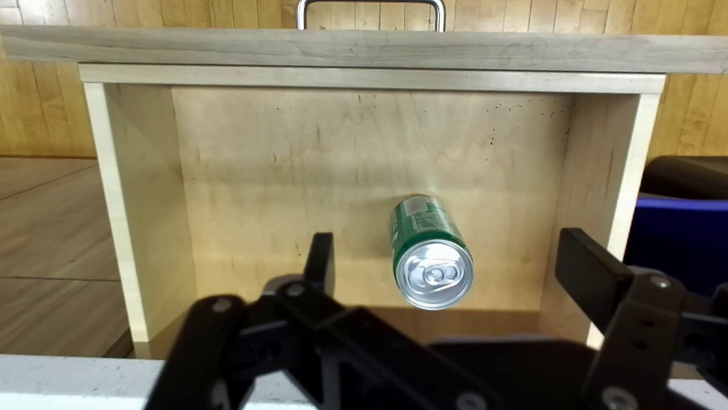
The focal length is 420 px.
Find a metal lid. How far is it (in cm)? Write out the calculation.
Pixel: (433, 274)
Endpoints: (395, 274), (472, 274)
Apparent size = 472 - 395 = 77 px
Real size: about 5.3 cm
Distance from the camera = focal length * real size / apparent size = 420 * 5.3 / 77 = 28.9 cm
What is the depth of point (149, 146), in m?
0.325
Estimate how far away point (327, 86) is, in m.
0.254
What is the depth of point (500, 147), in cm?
36.0
